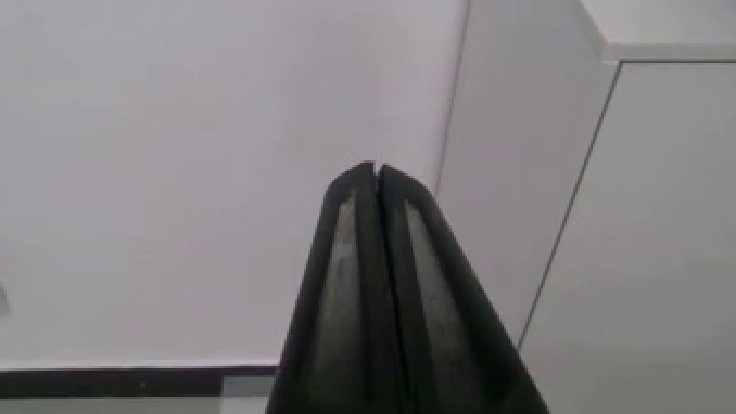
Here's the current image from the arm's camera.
Depth reading at the spot at (628, 72)? 402 mm.
Roughly how far is the spot at (3, 265) from the spot at (122, 315) in the actual scene? 180 mm.
Depth reading at the spot at (561, 269)? 518 mm.
